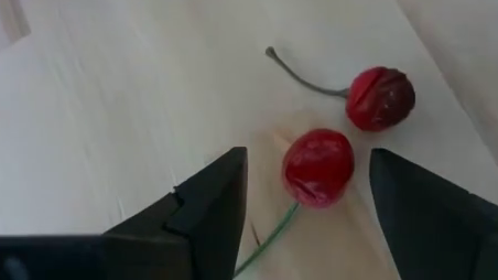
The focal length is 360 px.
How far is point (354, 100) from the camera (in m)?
0.112
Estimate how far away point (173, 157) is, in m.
0.130
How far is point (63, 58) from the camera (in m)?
0.142
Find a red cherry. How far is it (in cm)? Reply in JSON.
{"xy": [316, 169], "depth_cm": 10.3}
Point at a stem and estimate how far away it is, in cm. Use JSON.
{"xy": [338, 93], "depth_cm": 12.5}
